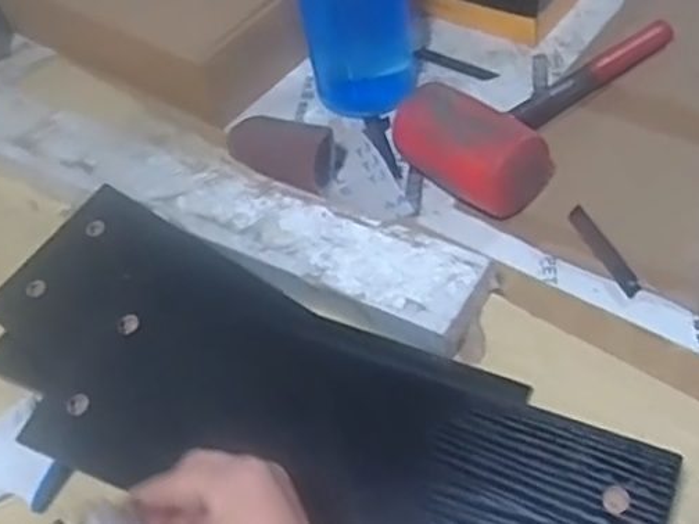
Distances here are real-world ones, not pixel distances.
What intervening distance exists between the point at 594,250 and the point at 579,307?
6.0 cm

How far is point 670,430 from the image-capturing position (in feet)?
1.74

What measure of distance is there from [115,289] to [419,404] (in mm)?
247

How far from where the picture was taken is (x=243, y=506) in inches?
14.54

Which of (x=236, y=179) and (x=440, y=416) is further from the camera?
(x=236, y=179)

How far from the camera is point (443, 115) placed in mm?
680

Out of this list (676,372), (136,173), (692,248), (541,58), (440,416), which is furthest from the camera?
(541,58)

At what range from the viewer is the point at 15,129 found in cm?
75.9

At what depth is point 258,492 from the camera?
14.86 inches

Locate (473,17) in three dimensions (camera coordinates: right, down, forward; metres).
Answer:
(0.135, -0.266, 0.859)

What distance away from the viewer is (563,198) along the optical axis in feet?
2.27

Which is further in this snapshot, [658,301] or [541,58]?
[541,58]

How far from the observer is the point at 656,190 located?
0.67 meters

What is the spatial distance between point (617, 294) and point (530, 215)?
0.11 meters

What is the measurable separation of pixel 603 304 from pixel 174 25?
2.258 ft

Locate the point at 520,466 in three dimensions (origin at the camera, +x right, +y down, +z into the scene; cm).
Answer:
(10.2, 12.2, 47.0)

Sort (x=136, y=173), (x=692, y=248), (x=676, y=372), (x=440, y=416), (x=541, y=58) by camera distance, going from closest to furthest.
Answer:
1. (x=440, y=416)
2. (x=676, y=372)
3. (x=692, y=248)
4. (x=136, y=173)
5. (x=541, y=58)

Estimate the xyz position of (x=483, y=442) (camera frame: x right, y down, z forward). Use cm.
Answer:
(8.2, 11.1, 48.5)

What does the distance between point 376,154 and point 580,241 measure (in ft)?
0.67

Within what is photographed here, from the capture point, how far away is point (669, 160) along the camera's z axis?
0.69 m

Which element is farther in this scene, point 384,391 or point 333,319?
point 333,319

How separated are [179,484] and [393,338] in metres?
0.23

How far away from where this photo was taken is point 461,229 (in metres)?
0.69
